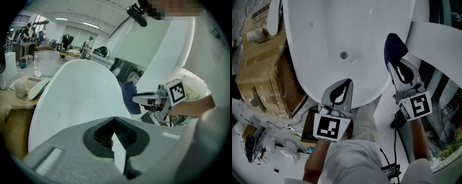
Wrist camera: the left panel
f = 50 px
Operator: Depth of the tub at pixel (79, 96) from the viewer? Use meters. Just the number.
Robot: 0.751
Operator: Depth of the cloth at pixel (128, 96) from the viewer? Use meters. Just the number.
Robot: 0.228
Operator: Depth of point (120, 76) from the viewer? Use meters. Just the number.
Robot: 1.281
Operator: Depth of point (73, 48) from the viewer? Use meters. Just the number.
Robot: 3.532
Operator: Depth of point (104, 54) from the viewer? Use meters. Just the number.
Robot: 1.346
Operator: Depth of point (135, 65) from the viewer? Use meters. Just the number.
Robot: 1.147
